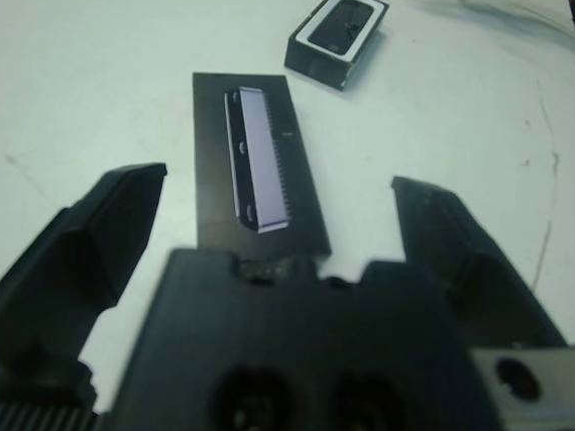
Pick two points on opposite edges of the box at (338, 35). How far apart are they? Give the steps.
Real size ≈ 4.8 cm
Endpoints: (305, 19), (364, 49)
Apparent size = √((364 - 305)² + (49 - 19)²) = 66 px
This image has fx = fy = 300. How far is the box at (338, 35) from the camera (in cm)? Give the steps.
Distance = focal length × real size / apparent size = 300 × 4.8 / 66 = 21.8 cm
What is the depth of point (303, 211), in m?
0.129
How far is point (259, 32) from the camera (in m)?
0.237
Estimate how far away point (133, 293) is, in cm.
12.4
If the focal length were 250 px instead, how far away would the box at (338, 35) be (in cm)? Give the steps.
Distance = focal length × real size / apparent size = 250 × 4.8 / 66 = 18.2 cm
